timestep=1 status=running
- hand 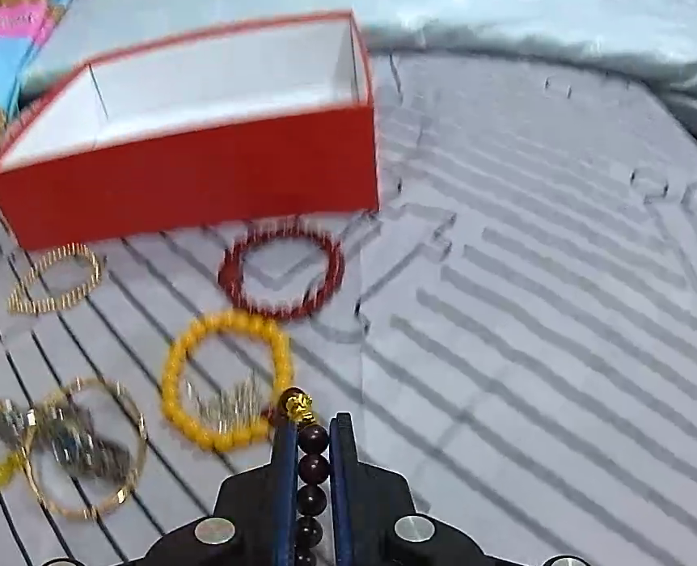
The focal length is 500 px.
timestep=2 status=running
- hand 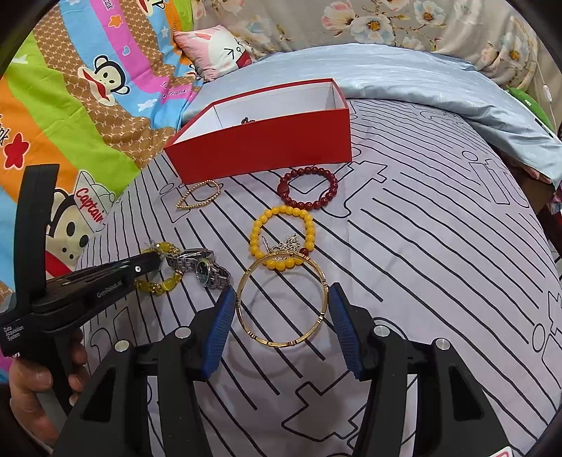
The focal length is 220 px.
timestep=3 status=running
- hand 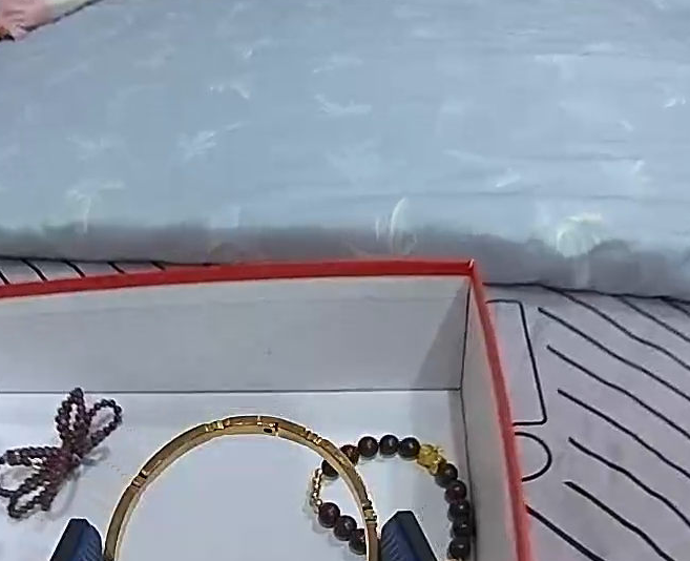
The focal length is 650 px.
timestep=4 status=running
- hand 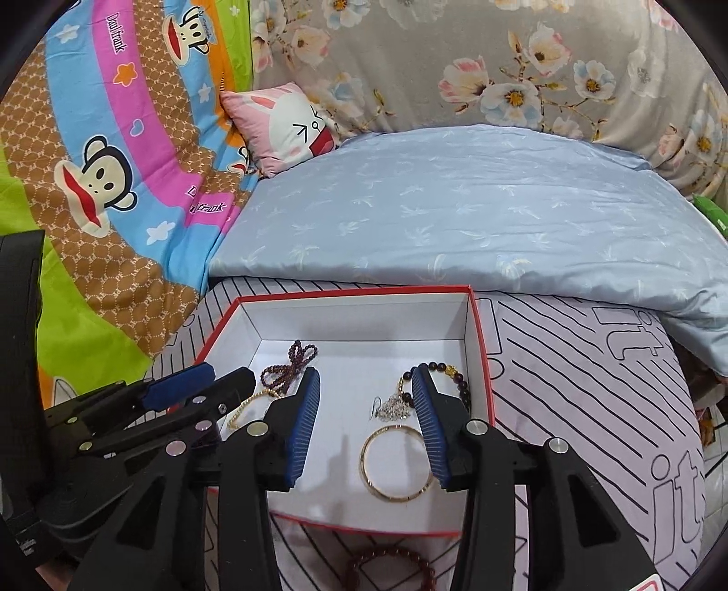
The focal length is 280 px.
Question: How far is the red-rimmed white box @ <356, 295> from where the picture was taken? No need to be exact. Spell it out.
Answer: Two hundred forty-four millimetres

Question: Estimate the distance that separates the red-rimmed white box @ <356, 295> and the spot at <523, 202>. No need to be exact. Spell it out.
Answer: Three hundred forty-two millimetres

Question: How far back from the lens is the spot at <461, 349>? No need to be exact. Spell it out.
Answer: Two hundred fifty millimetres

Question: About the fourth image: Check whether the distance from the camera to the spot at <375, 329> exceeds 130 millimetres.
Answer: Yep

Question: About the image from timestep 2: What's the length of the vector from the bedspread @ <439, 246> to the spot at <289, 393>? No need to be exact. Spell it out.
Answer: One hundred fifty-six millimetres

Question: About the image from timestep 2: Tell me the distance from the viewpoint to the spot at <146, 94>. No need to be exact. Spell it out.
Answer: Four hundred eighty-one millimetres

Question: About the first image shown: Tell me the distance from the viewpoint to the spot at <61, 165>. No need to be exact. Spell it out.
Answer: Two hundred twenty-nine millimetres

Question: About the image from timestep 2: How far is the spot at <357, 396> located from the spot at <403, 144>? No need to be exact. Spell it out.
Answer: Two hundred seventy-eight millimetres

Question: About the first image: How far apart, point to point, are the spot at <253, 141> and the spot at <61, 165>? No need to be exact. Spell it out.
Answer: One hundred five millimetres

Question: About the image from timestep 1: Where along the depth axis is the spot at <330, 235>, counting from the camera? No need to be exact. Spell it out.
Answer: Two hundred fifty-eight millimetres

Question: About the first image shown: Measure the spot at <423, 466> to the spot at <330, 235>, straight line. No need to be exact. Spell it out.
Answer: One hundred thirty-one millimetres

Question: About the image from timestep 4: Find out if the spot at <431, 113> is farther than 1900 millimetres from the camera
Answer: Nope

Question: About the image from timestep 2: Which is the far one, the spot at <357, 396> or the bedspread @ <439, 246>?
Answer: The bedspread @ <439, 246>

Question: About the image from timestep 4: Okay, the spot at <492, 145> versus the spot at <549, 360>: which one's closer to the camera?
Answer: The spot at <549, 360>

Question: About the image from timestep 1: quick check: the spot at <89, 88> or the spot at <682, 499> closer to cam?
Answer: The spot at <682, 499>

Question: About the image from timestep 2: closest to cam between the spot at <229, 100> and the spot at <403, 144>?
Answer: The spot at <403, 144>

